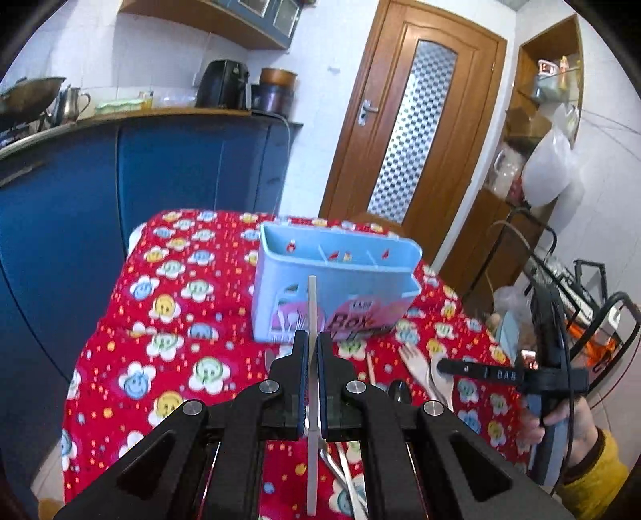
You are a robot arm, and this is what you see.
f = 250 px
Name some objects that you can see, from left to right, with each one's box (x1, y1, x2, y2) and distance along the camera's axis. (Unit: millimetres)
- blue cabinet: [117, 116, 270, 240]; 779 mm
- black air fryer: [196, 60, 249, 110]; 843 mm
- light blue plastic box: [252, 222, 422, 343]; 229 mm
- blue cabinet: [254, 121, 296, 214]; 1319 mm
- spoon: [264, 349, 276, 375]; 237 mm
- brown wooden door: [321, 0, 505, 261]; 1234 mm
- spoon: [387, 379, 412, 404]; 221 mm
- white plastic bag: [493, 286, 531, 323]; 531 mm

